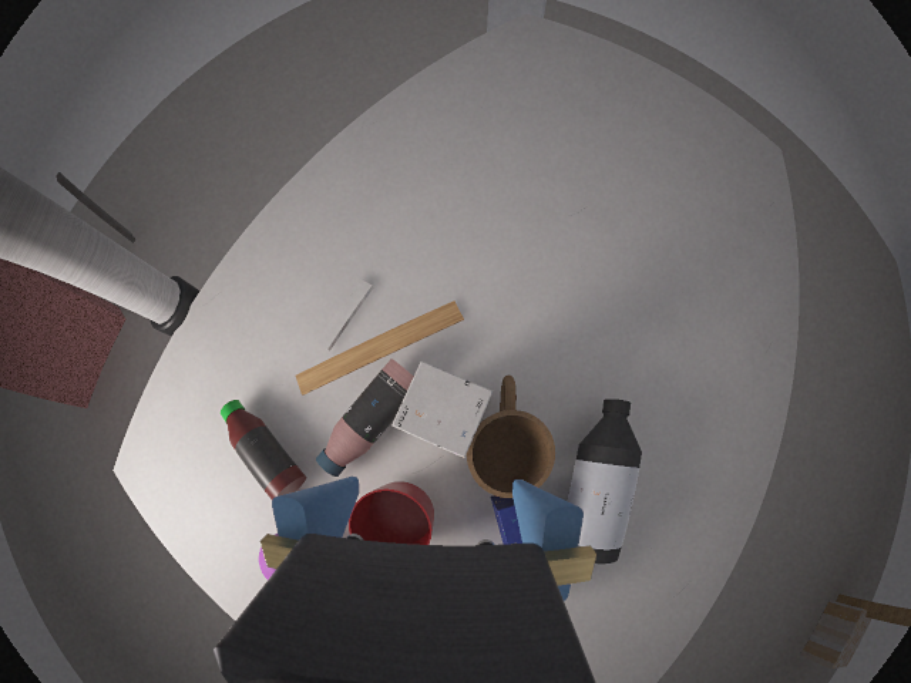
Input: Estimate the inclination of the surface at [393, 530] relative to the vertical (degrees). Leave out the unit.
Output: 90
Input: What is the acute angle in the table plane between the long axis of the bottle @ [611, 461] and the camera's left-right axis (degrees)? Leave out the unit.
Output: 77
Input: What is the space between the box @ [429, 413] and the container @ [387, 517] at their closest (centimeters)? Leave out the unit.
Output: 5.5
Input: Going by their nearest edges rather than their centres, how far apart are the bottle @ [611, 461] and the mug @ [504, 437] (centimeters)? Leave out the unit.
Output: 3.5
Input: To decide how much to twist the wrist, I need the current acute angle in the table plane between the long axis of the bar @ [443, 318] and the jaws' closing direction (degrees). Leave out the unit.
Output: 26
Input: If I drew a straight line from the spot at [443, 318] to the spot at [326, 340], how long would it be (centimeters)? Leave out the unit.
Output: 13.7
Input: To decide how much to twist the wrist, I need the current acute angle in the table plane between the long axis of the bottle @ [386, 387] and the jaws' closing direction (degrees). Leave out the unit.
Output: 51
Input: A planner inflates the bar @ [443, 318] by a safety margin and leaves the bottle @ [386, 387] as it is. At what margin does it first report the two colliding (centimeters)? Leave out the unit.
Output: 1.6
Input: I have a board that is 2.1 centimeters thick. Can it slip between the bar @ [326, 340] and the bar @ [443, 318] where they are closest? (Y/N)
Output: N
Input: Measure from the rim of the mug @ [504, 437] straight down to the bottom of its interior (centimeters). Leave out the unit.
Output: 6.6
